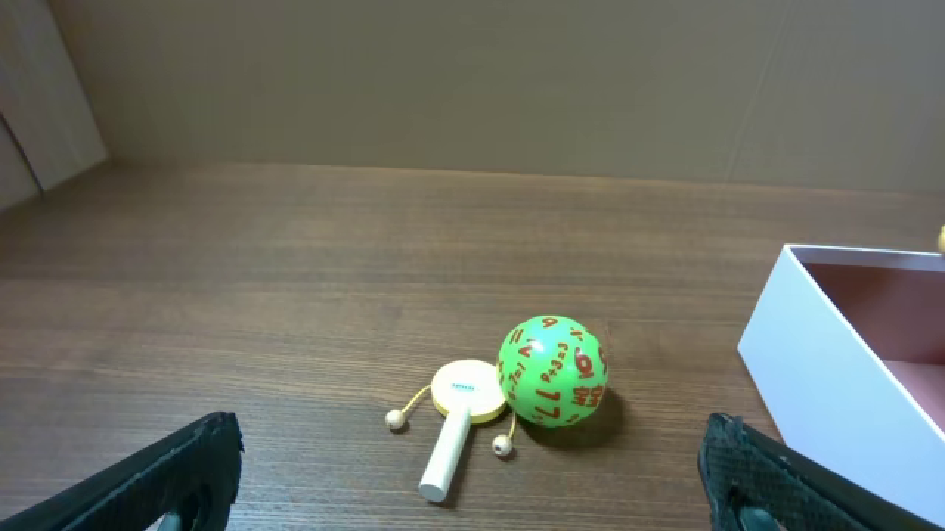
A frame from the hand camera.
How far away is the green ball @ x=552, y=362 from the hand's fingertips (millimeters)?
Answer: Distance from the claw tips to the green ball @ x=552, y=362 is estimated at 174mm.
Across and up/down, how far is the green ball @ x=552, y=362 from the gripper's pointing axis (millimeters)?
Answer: The in-plane displacement from the gripper axis to the green ball @ x=552, y=362 amounts to 44mm to the right and 90mm down.
